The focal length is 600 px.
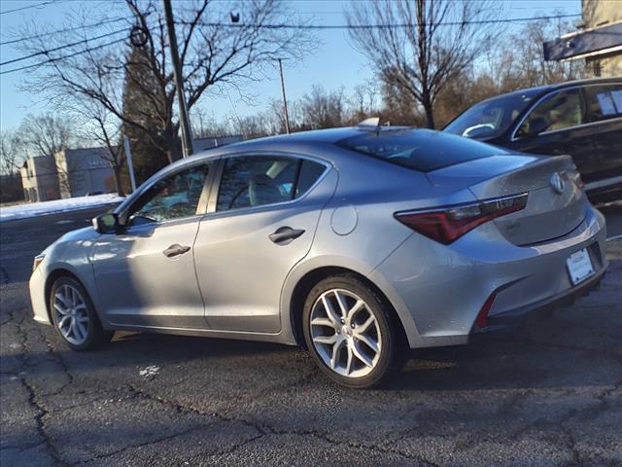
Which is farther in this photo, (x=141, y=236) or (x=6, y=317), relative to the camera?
(x=6, y=317)

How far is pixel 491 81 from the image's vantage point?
147 feet

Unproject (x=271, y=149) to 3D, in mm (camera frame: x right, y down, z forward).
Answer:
(-260, -554, 3955)

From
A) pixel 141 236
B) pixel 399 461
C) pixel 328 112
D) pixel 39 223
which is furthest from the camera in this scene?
pixel 328 112

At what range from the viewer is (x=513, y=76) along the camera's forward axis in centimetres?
4681

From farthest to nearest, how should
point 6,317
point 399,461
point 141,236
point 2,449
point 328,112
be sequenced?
point 328,112 > point 6,317 > point 141,236 > point 2,449 > point 399,461

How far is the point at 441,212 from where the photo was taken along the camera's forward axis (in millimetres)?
3105

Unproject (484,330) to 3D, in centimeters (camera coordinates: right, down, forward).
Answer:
(90, 50, 311)

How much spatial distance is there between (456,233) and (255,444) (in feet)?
4.95

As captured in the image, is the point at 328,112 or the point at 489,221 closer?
the point at 489,221

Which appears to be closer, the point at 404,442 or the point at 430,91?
the point at 404,442

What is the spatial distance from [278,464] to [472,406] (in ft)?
3.57

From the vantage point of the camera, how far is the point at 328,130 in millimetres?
4184

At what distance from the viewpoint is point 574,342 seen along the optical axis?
3896 mm

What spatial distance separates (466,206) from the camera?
10.2 feet

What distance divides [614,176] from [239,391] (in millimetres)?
5687

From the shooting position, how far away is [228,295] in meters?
3.93

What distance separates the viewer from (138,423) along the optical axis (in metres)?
3.56

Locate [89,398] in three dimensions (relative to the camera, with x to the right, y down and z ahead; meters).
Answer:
(-1.50, 1.12, 4.08)

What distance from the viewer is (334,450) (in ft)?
9.59

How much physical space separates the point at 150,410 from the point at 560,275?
2.57m

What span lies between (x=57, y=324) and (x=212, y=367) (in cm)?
177

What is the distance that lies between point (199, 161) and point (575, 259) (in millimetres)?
2566
